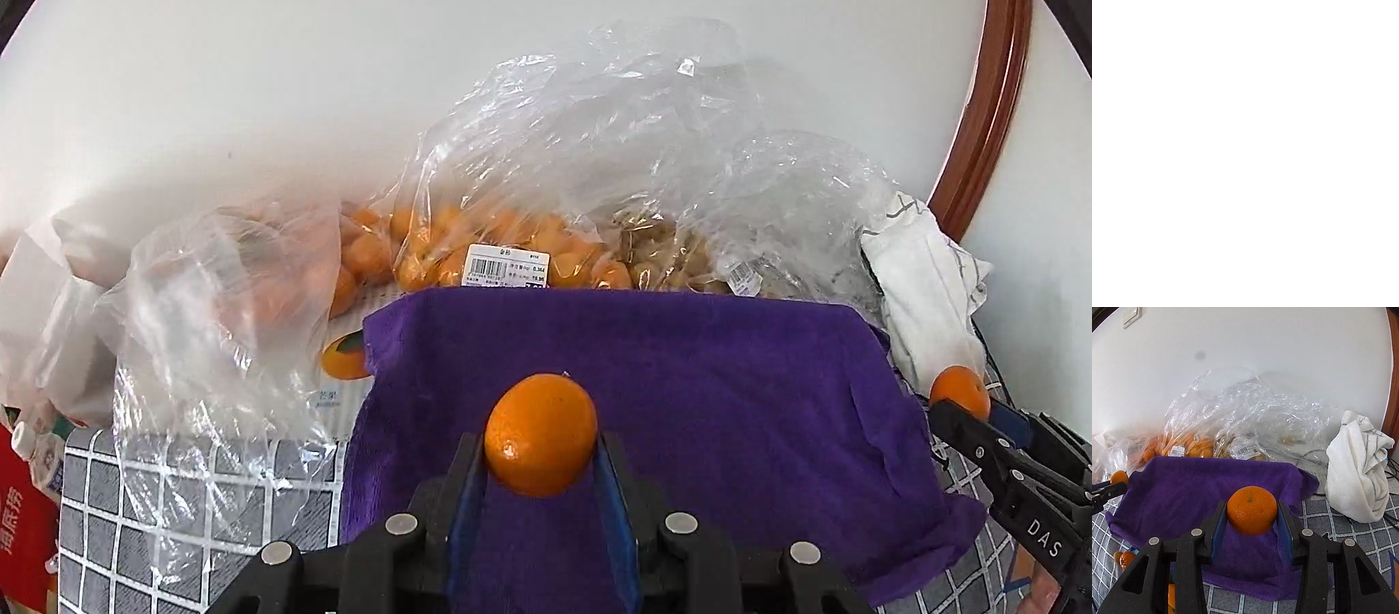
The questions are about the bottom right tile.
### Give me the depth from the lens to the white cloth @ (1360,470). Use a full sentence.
The white cloth @ (1360,470) has a depth from the camera of 6.6 inches.

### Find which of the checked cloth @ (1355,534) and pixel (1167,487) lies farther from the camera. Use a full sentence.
In this photo, of the checked cloth @ (1355,534) and pixel (1167,487), the more distant one is pixel (1167,487).

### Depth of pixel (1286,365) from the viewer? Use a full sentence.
Pixel (1286,365) is at a depth of 11.3 inches.

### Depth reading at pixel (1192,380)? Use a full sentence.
From the lens, pixel (1192,380) is about 12.9 inches away.

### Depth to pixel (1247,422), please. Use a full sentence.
The distance between the lens and pixel (1247,422) is 12.8 inches.

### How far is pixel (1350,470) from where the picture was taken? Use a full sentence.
From the lens, pixel (1350,470) is about 7.1 inches away.

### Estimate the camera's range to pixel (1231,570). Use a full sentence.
The photo places pixel (1231,570) at a depth of 5.9 inches.

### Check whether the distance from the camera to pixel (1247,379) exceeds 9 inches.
Yes

